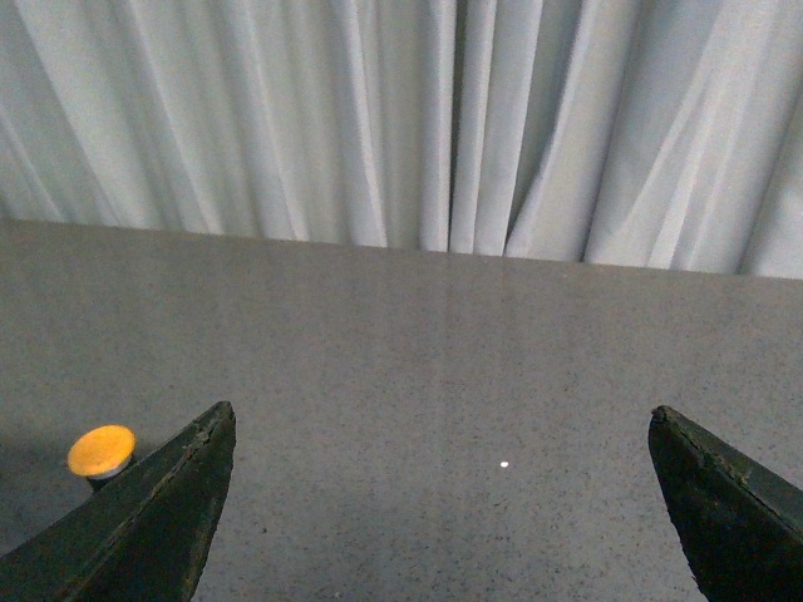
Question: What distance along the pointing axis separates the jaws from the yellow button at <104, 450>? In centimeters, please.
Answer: 14.8cm

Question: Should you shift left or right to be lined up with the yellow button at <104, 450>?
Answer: Left

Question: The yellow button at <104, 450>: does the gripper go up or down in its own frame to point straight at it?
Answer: Down

